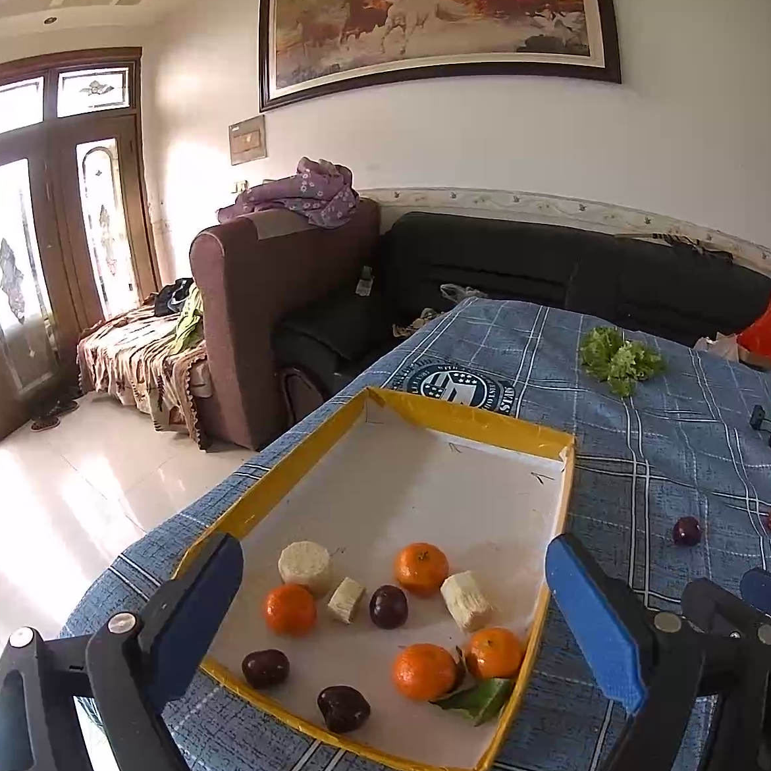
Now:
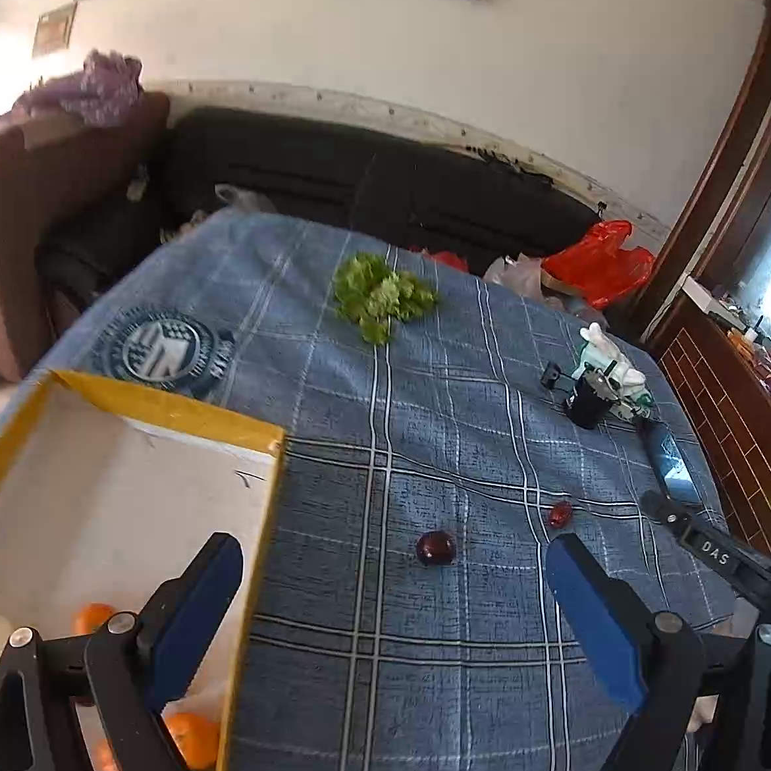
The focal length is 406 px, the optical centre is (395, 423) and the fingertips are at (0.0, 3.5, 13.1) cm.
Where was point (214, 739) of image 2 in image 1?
[521, 652]
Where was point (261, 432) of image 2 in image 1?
[556, 442]
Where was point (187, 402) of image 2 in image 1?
[496, 416]
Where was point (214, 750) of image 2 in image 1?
[520, 660]
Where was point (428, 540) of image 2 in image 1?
[682, 524]
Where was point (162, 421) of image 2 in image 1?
[469, 432]
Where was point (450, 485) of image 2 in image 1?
[693, 489]
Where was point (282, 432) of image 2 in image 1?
[574, 439]
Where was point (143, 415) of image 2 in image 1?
[452, 428]
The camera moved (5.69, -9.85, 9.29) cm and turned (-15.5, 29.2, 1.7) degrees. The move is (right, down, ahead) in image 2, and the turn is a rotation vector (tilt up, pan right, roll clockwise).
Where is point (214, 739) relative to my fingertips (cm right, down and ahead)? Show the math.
Match in image 1: (521, 652)
Lens distortion: too large to triangulate
Depth ≈ 15.2 cm
Right of the camera ≈ -9.7 cm
Down from the camera ≈ 17.0 cm
From the fingertips = (right, down, depth) - fingertips = (-9.7, 17.0, 15.2) - (0.0, 3.5, 13.1) = (-9.7, 13.5, 2.1) cm
Between the fingers? no
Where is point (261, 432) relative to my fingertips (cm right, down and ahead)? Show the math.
Match in image 1: (556, 442)
Lens distortion: small
With the camera's turn undone = (556, 442) rotated by (15.5, -29.2, -1.7) degrees = (340, 329)
Shift in y = 329 - 432 = -103 px
Pixels from centre = 329 - 423 = -94 px
Depth = (focal length * move down - pixels from centre * move ahead) / shift = (406 * (-9.85) - (-94) * 9.29) / (-103) = (-3999.1 - (-873.26)) / (-103) = -3125.84 / (-103) = 30.3 cm
Right of the camera ≈ -10.4 cm
Down from the camera ≈ 0.7 cm
From the fingertips = (right, down, depth) - fingertips = (-10.4, 0.7, 30.3) - (0.0, 3.5, 13.1) = (-10.4, -2.8, 17.2) cm
Between the fingers? no
